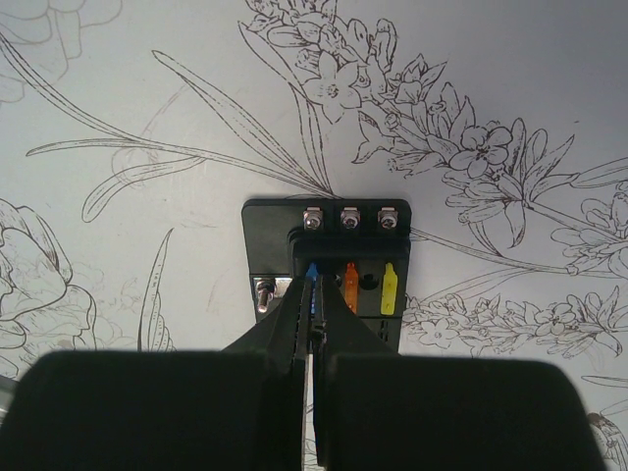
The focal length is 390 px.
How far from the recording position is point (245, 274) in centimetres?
18.4

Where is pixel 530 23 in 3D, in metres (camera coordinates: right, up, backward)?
(0.070, 0.071, -0.126)

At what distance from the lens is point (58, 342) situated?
0.215 m

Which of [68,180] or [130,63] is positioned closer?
[130,63]

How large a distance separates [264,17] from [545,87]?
0.101 m

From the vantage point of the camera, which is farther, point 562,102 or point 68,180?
point 68,180

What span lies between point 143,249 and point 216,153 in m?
0.062

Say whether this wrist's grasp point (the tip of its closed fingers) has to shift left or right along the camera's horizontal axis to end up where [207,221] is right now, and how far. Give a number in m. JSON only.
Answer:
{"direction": "left", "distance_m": 0.043}

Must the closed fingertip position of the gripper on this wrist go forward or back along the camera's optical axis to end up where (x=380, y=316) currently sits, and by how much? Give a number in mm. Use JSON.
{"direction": "forward", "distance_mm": 24}

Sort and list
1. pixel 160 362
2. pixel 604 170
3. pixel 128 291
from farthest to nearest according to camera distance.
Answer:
pixel 128 291
pixel 604 170
pixel 160 362

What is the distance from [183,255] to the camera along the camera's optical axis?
0.180m

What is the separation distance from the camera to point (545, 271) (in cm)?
17.6

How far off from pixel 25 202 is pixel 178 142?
0.261 ft

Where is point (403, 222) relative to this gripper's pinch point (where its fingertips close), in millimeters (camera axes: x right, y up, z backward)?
(42, 24, -14)

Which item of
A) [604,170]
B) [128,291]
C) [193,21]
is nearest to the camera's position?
[193,21]

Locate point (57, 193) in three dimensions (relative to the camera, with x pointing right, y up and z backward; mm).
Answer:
(-113, 19, -166)

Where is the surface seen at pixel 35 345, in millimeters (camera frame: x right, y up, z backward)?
(-160, -61, -217)

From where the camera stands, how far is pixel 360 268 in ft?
0.530

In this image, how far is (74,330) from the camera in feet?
0.685

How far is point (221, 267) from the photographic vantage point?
0.182 meters

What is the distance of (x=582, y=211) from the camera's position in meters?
0.160

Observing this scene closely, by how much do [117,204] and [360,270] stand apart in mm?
109

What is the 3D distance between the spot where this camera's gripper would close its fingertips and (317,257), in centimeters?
1.5

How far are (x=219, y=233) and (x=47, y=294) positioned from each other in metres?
0.103

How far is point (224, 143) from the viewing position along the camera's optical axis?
151 mm

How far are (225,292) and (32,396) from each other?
161 mm

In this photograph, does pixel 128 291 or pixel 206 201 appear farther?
pixel 128 291
